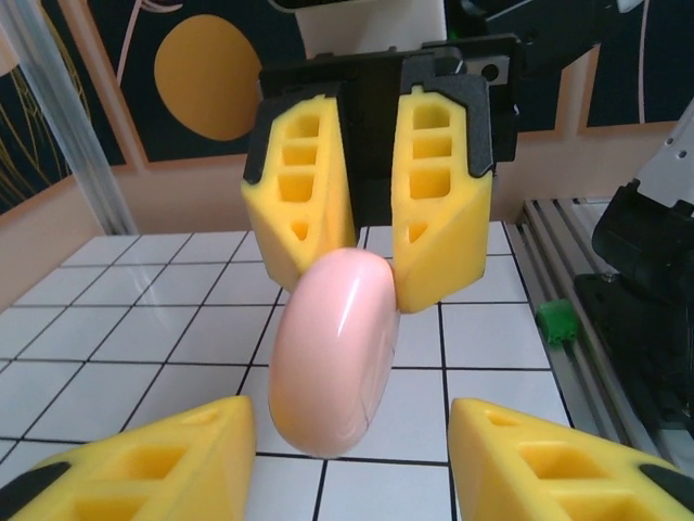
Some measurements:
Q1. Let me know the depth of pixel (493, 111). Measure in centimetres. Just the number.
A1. 15.8

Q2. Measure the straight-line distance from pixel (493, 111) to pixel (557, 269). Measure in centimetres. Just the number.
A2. 42.9

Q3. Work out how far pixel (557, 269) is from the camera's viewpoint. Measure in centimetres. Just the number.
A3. 52.7

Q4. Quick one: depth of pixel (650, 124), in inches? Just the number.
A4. 23.6

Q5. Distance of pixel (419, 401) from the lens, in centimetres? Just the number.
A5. 39.0

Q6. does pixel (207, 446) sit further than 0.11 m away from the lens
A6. No.

